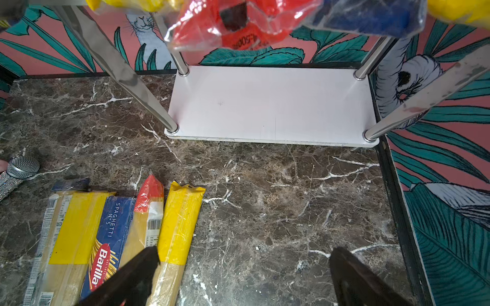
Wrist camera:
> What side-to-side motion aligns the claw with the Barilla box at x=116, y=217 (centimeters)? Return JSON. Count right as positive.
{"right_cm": -28.4}
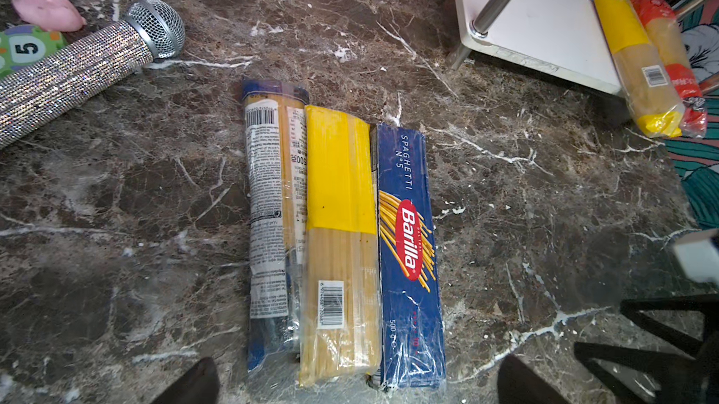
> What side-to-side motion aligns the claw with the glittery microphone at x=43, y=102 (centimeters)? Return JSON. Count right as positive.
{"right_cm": -26.5}
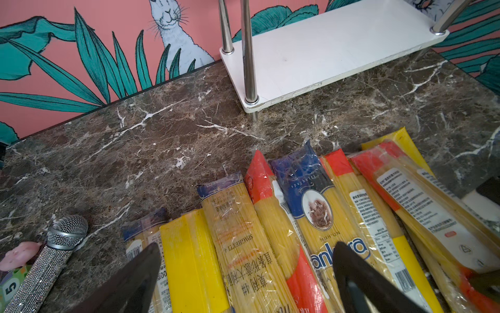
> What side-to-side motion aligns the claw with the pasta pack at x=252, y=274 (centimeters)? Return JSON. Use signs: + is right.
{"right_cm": 1.2}
